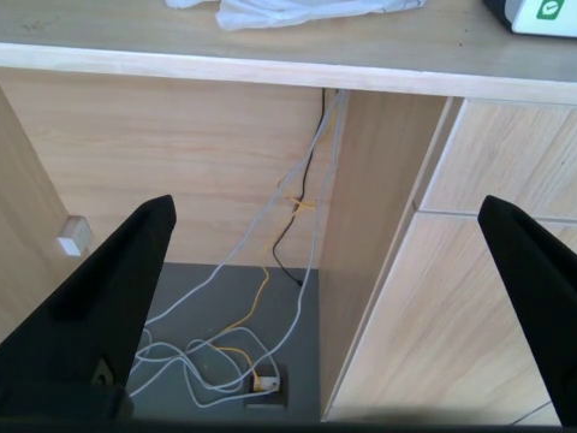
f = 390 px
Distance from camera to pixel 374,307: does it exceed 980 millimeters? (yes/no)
no
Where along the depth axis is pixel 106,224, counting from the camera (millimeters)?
It's about 1211 millimeters away.
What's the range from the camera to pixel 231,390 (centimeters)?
That's 108 centimeters.
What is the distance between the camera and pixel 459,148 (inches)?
Estimated at 13 inches.
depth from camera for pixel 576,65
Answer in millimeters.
Roughly 303 millimeters.
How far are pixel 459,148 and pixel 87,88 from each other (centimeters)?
Around 83 centimeters.
